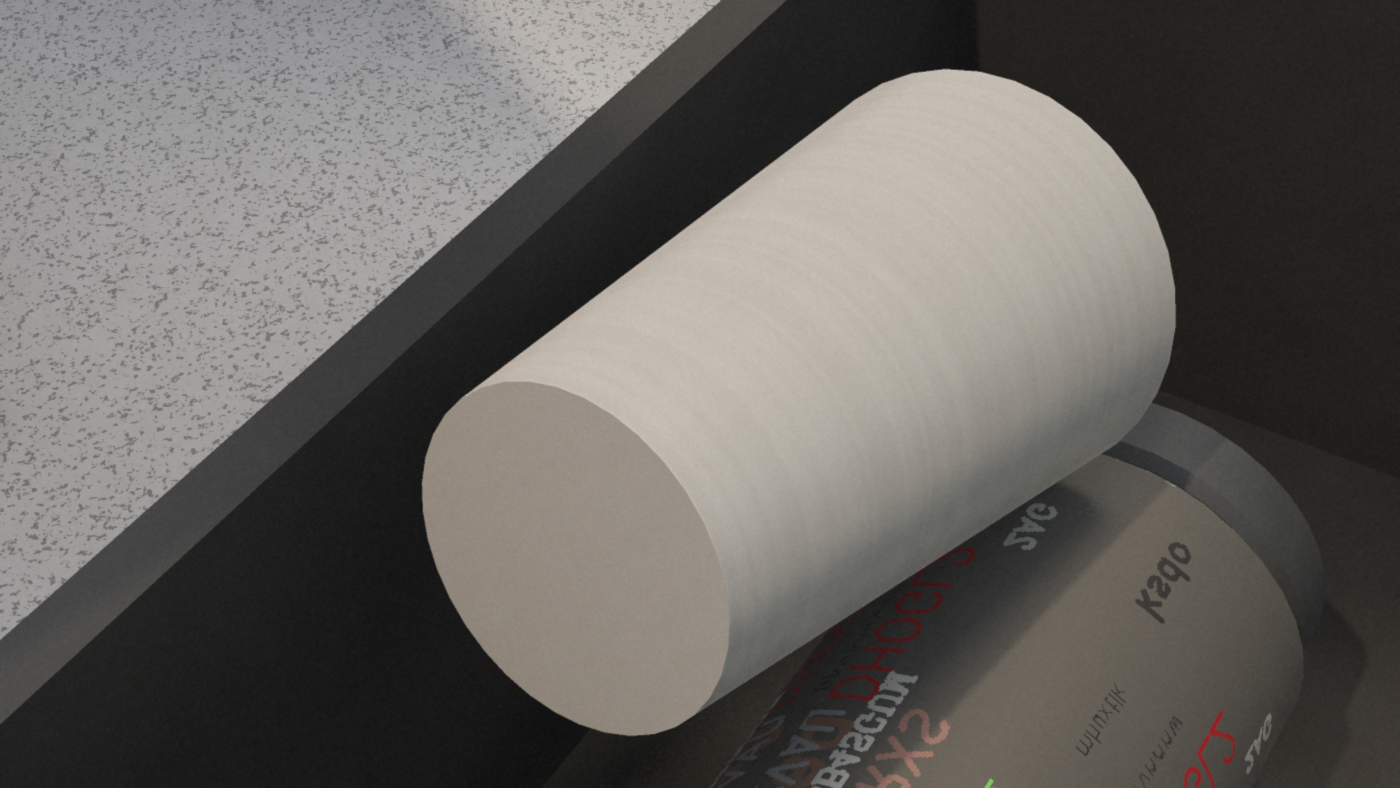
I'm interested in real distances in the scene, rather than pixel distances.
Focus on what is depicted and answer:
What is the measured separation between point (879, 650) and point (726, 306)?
3.02 inches

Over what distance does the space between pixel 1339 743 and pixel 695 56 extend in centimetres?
17.0

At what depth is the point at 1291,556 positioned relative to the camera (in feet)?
1.080

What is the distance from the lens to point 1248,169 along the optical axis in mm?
389

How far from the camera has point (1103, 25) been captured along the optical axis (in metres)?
0.388

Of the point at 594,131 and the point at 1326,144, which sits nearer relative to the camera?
the point at 594,131

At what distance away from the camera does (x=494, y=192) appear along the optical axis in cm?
50.0

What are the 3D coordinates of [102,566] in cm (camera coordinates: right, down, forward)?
(-7.4, 2.1, 24.9)

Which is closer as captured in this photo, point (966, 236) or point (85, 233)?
point (966, 236)

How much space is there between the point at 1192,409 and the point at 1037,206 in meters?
0.165

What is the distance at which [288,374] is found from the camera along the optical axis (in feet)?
1.487

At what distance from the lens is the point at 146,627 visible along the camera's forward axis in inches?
9.79

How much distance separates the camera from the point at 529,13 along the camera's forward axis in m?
0.559

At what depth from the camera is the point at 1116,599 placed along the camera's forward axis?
0.304m

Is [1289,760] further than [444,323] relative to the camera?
Yes

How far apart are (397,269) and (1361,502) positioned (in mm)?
223

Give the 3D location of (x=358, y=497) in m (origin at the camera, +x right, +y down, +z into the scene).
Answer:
(-0.047, 0.014, 0.279)
